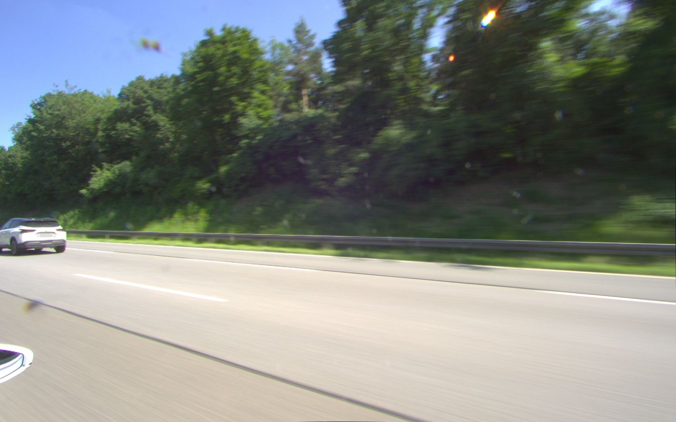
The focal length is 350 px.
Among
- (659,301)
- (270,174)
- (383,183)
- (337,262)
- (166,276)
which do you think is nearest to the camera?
(659,301)

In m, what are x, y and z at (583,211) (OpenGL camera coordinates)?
(10.22, 0.24, -14.43)

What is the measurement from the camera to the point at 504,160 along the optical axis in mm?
20577

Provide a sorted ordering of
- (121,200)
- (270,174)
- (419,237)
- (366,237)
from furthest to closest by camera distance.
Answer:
(121,200), (270,174), (366,237), (419,237)

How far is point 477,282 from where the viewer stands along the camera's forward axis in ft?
27.0

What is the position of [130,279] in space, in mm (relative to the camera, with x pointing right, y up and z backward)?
(-5287, -1519, -8770)

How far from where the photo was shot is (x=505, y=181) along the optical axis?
18063 millimetres

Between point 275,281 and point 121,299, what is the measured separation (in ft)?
10.3

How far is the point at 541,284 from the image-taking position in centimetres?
797

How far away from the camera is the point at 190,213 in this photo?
91.8ft

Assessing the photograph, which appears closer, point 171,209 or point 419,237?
point 419,237

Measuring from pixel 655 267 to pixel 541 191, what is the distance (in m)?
5.55

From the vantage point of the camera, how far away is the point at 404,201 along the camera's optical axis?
19382mm

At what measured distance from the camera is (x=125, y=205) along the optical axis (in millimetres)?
35163

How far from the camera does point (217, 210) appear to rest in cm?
2840

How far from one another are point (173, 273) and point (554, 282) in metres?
9.80

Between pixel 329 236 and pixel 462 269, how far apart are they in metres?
9.13

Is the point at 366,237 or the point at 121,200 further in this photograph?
the point at 121,200

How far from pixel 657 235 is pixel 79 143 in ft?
183

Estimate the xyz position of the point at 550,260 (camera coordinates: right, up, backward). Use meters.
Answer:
(7.79, -1.50, -12.71)

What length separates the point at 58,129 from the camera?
43375 mm

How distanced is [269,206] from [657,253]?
20.3 metres

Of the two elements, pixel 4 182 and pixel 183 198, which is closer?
pixel 183 198
